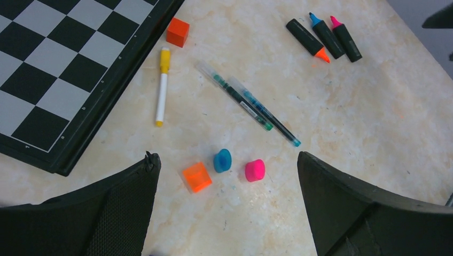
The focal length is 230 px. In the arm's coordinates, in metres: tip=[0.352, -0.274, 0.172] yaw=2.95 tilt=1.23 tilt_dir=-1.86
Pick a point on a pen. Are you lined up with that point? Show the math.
Pen: at (203, 66)
Going straight down, the gripper lands at: (198, 182)
Offset right in the image ≈ -0.001 m
Offset up in the image ≈ 0.163 m
Image right, in the arm's axes = (cos(yaw), sin(yaw)) = (cos(2.95), sin(2.95)) = (-0.982, 0.190)
Image up, in the arm's axes = (-sin(yaw), cos(yaw)) = (-0.190, -0.982)
Move = offset right × image right + offset up × image up = -0.001 × (-0.982, 0.190) + 0.163 × (-0.190, -0.982) = (-0.030, -0.160) m
Goal = tip + move = (0.352, -0.274) + (-0.030, -0.160) = (0.322, -0.434) m
Length of the move = √((-0.030)² + (-0.160)²) = 0.163 m
Lined up (within 0.02 m)? 0.163 ≥ 0.02, so no
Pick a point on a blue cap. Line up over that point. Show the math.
Blue cap: at (222, 158)
Going straight down, the gripper lands at: (198, 182)
Offset right in the image ≈ 0.025 m
Offset up in the image ≈ 0.027 m
Image right, in the arm's axes = (cos(yaw), sin(yaw)) = (cos(2.95), sin(2.95)) = (-0.982, 0.190)
Image up, in the arm's axes = (-sin(yaw), cos(yaw)) = (-0.190, -0.982)
Move = offset right × image right + offset up × image up = 0.025 × (-0.982, 0.190) + 0.027 × (-0.190, -0.982) = (-0.030, -0.022) m
Goal = tip + move = (0.352, -0.274) + (-0.030, -0.022) = (0.322, -0.296) m
Length of the move = √((-0.030)² + (-0.022)²) = 0.037 m
Lined up already (within 0.02 m)? 0.037 ≥ 0.02, so no
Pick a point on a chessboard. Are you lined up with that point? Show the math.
Chessboard: at (77, 44)
Going straight down, the gripper lands at: (198, 182)
Offset right in the image ≈ -0.149 m
Offset up in the image ≈ 0.143 m
Image right, in the arm's axes = (cos(yaw), sin(yaw)) = (cos(2.95), sin(2.95)) = (-0.982, 0.190)
Image up, in the arm's axes = (-sin(yaw), cos(yaw)) = (-0.190, -0.982)
Move = offset right × image right + offset up × image up = -0.149 × (-0.982, 0.190) + 0.143 × (-0.190, -0.982) = (0.119, -0.169) m
Goal = tip + move = (0.352, -0.274) + (0.119, -0.169) = (0.471, -0.443) m
Length of the move = √(0.119² + (-0.169)²) = 0.207 m
Lined up (within 0.02 m)? 0.207 ≥ 0.02, so no
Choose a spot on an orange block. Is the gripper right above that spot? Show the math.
Orange block: at (178, 26)
Going straight down, the gripper lands at: (198, 182)
Offset right in the image ≈ -0.041 m
Offset up in the image ≈ 0.206 m
Image right, in the arm's axes = (cos(yaw), sin(yaw)) = (cos(2.95), sin(2.95)) = (-0.982, 0.190)
Image up, in the arm's axes = (-sin(yaw), cos(yaw)) = (-0.190, -0.982)
Move = offset right × image right + offset up × image up = -0.041 × (-0.982, 0.190) + 0.206 × (-0.190, -0.982) = (0.001, -0.210) m
Goal = tip + move = (0.352, -0.274) + (0.001, -0.210) = (0.353, -0.484) m
Length of the move = √(0.001² + (-0.210)²) = 0.210 m
Lined up (within 0.02 m)? 0.210 ≥ 0.02, so no
